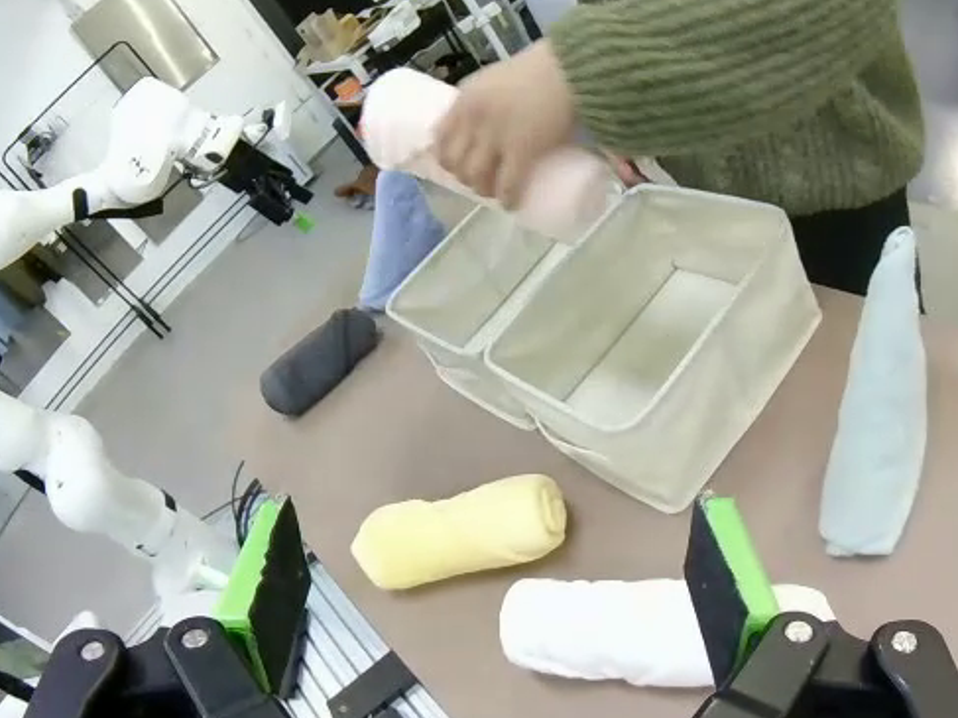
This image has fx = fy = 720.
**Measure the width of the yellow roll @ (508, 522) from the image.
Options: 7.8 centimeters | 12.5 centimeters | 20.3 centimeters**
7.8 centimeters

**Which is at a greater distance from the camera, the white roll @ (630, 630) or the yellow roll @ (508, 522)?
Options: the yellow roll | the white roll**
the yellow roll

